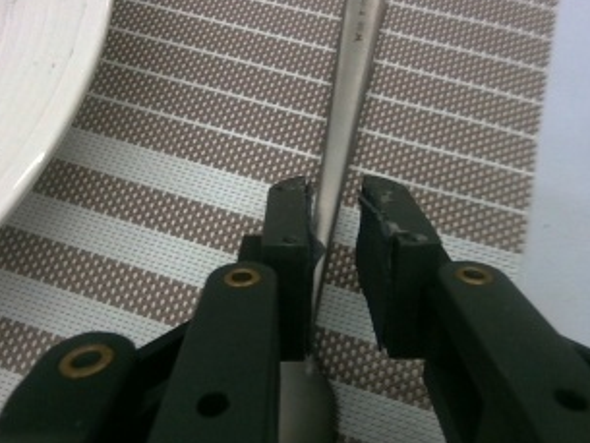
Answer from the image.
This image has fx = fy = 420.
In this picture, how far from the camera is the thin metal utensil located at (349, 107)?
Depth: 12 cm.
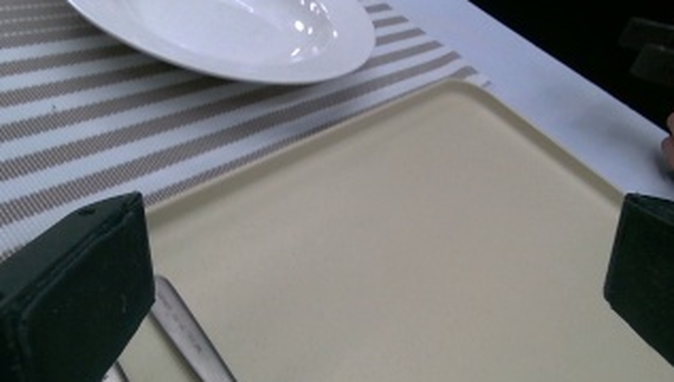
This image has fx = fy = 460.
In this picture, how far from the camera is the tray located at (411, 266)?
Depth: 24 cm.
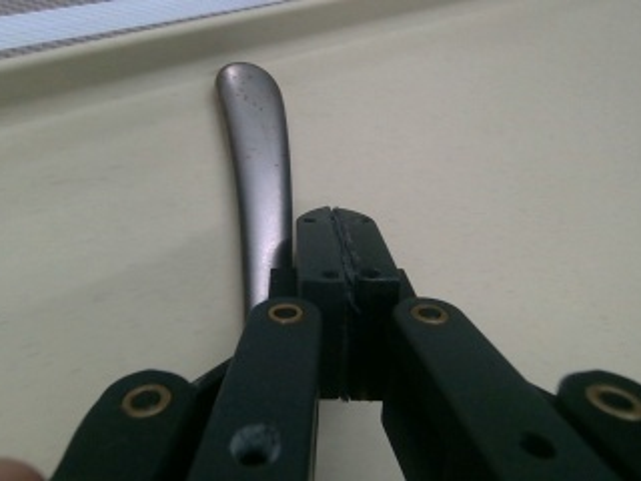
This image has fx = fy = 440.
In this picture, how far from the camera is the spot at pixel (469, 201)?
Depth: 14 cm.
